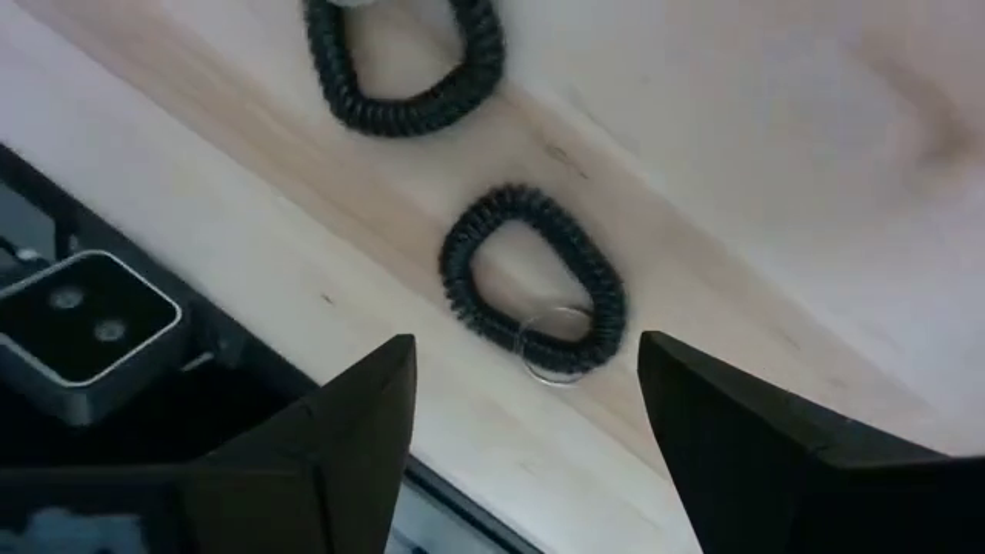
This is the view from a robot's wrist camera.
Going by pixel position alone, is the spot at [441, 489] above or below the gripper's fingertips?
The spot at [441, 489] appears below the gripper's fingertips in the image.
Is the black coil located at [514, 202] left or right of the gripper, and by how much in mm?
Looks like 5 millimeters left.
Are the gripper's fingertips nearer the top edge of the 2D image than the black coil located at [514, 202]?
No.
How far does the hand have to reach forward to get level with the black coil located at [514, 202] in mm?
Something like 30 millimeters.
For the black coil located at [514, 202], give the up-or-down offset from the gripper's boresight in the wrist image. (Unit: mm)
Nudge it 28 millimeters up.
